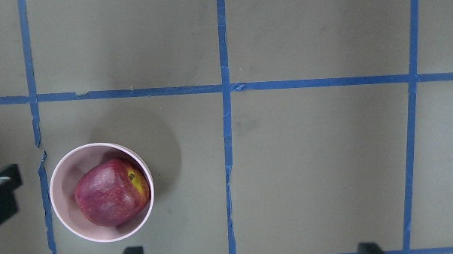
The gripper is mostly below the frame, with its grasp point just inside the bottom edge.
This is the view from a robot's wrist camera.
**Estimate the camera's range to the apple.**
0.394 meters

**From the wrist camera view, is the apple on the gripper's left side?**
yes

